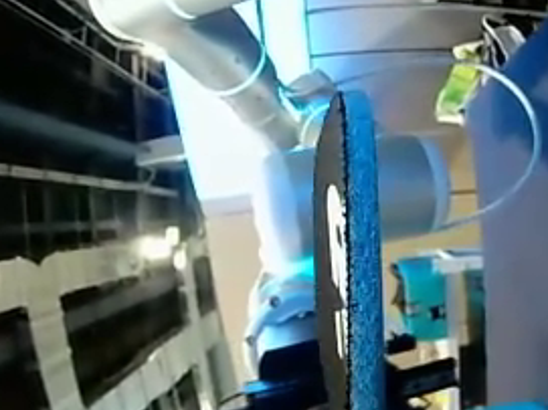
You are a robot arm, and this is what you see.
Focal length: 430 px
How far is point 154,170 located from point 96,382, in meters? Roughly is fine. Around 3.14 m, point to point.
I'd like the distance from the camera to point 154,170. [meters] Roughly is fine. About 6.33 m.
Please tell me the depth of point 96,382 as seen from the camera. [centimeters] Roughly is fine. Close to 450 cm.
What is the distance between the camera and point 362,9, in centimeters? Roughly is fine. The camera is 187 cm from point 362,9.
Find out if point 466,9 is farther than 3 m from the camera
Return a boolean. False
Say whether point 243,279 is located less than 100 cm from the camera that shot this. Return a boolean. False
